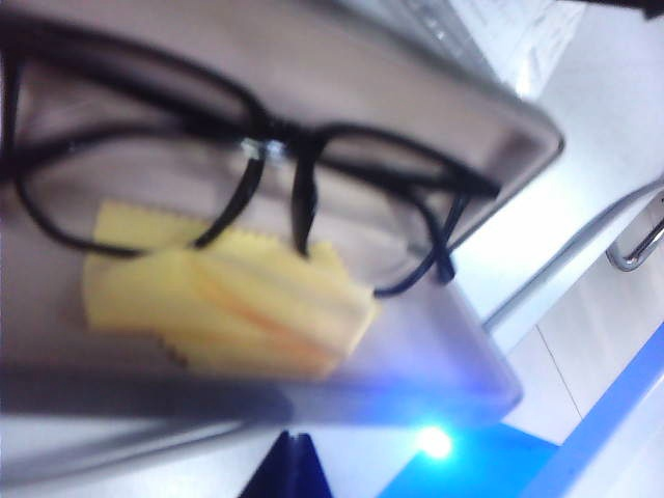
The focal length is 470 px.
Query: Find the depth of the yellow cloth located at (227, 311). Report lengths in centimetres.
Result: Somewhere near 13.5 centimetres.
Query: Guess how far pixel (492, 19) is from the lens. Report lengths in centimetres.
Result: Close to 18.5 centimetres.
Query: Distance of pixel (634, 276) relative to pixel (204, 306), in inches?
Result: 61.6 inches or so.
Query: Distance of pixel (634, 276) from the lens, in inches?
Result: Somewhere near 55.3 inches.
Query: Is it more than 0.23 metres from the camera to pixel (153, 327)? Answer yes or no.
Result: no
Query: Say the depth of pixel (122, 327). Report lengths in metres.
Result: 0.125 metres.
